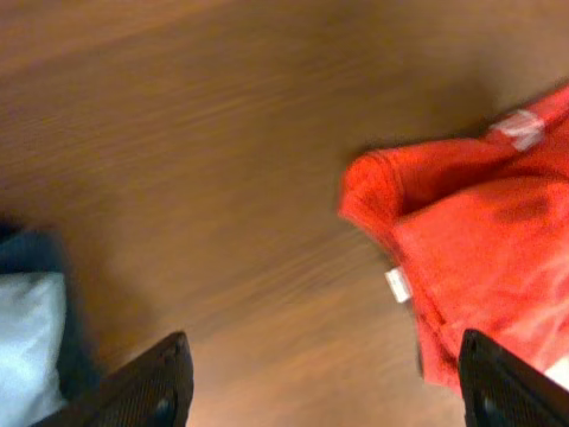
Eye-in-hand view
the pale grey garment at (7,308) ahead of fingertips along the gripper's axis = 5.1 inches
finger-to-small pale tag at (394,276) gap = 11.5 inches
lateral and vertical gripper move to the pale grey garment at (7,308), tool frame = left by 8.4 inches, then down by 3.8 inches
